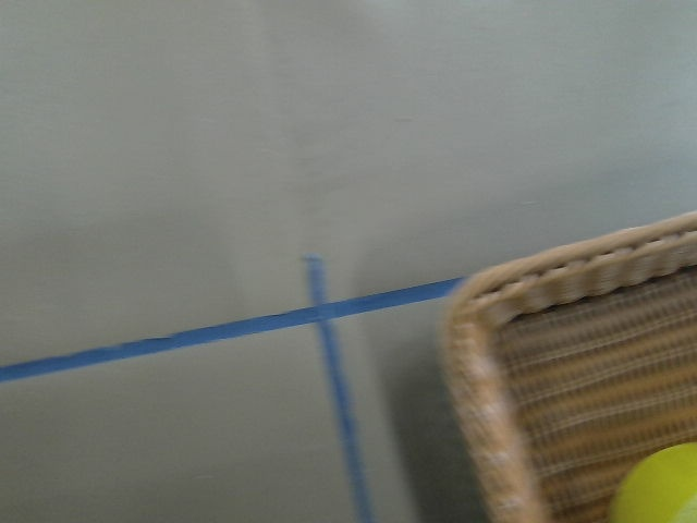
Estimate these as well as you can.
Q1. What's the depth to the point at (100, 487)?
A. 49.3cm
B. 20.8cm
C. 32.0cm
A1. C

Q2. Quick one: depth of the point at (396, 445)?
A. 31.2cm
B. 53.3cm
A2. A

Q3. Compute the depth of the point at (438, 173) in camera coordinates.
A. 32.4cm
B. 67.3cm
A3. A

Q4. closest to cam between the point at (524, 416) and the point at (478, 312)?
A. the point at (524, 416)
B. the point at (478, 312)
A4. B

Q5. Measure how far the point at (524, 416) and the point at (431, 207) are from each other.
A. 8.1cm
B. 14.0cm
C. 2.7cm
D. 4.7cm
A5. B

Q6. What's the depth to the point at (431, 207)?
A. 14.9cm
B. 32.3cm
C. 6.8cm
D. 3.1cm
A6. B

